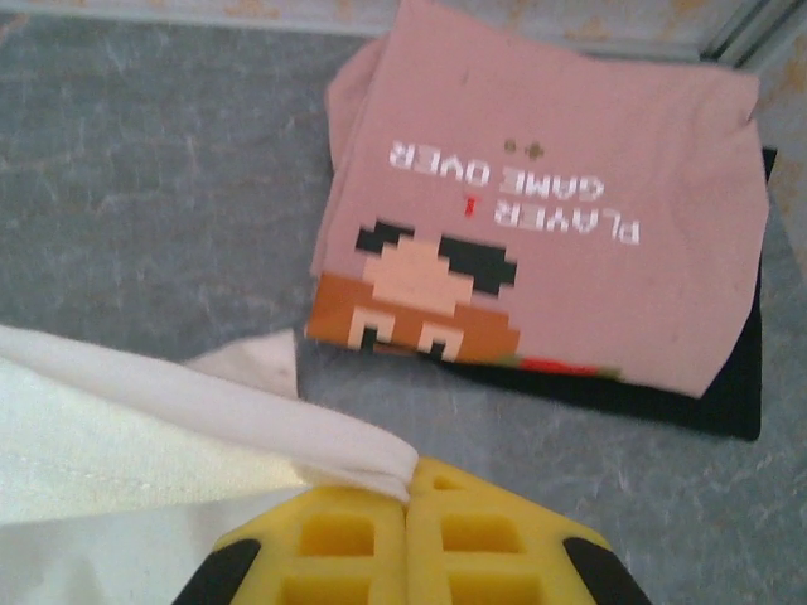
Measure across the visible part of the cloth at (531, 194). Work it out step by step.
Real size ≈ 23.0 cm
Endpoints: (334, 165), (763, 229)
Size in pixels = √((763 - 334)² + (229 - 165)²) = 434 px
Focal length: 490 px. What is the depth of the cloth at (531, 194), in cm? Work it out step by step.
Distance = focal length × real size / size in pixels = 490 × 23.0 / 434 = 26.0 cm
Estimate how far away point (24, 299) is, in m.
0.273
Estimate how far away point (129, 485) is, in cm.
8.7
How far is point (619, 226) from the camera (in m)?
0.258
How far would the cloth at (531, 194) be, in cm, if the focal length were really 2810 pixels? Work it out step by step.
Distance = focal length × real size / size in pixels = 2810 × 23.0 / 434 = 148.9 cm
